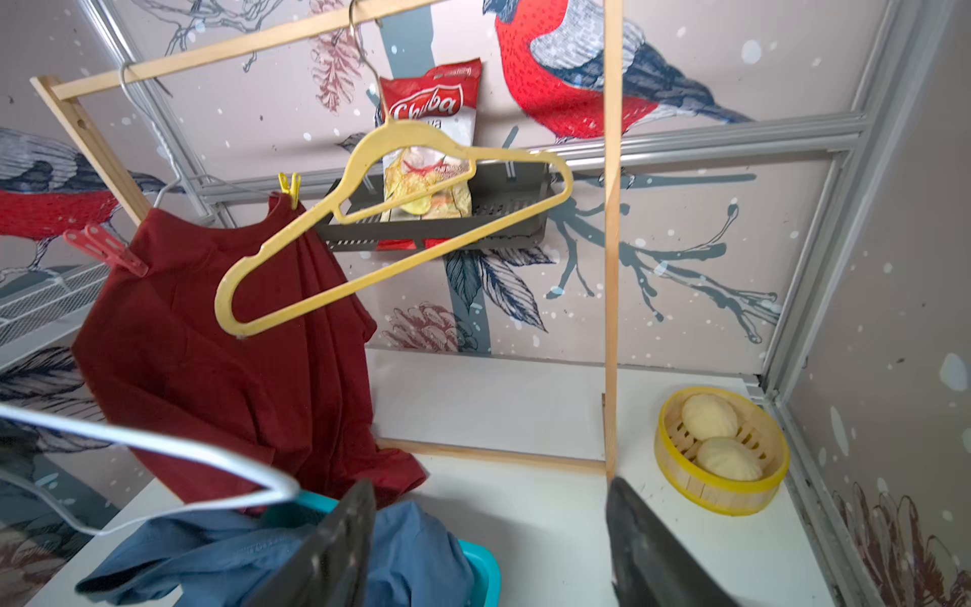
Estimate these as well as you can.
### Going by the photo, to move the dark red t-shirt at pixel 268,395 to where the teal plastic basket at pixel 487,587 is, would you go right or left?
Right

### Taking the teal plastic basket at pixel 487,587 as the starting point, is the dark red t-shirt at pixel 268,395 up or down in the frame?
Up

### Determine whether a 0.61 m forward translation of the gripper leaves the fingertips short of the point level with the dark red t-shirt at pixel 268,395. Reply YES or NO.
NO

